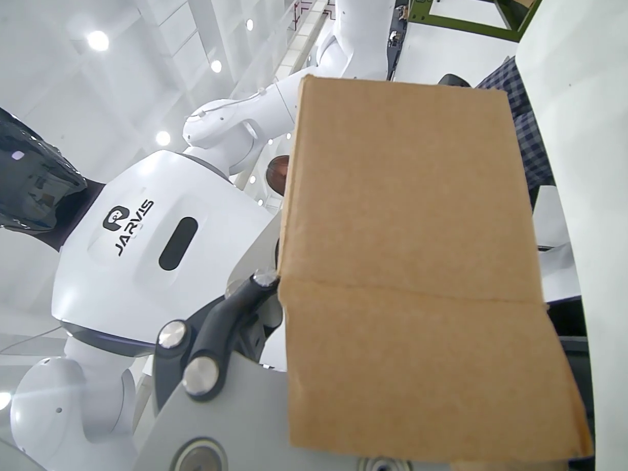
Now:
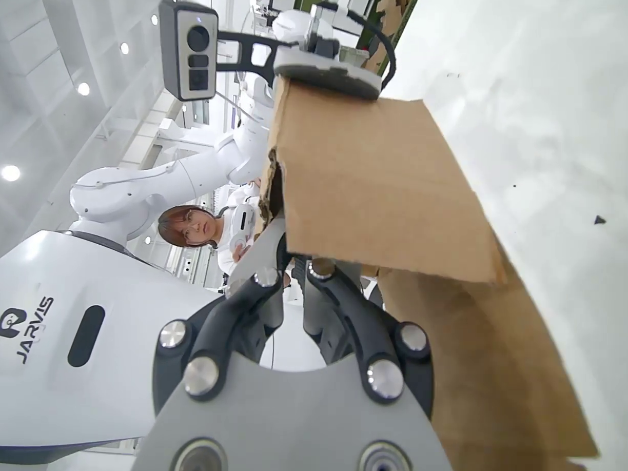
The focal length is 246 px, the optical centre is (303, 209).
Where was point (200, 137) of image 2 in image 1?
hidden
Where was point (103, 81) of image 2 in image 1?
[232, 58]
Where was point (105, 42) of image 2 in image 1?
[234, 21]
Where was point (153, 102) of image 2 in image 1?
[273, 74]
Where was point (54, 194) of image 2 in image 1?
hidden
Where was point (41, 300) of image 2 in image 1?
[143, 202]
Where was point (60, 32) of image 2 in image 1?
[198, 14]
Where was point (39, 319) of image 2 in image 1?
[139, 218]
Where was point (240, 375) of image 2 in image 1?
on the gripper
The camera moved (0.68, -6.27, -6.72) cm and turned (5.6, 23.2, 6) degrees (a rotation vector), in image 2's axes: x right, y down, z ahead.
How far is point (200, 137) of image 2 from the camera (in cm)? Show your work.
Match in image 1: hidden, so can't triangulate
Estimated depth ~ 555.8 cm
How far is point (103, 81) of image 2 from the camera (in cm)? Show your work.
Match in image 1: (232, 58)
Lens distortion: too large to triangulate
Estimated depth ~ 406.7 cm
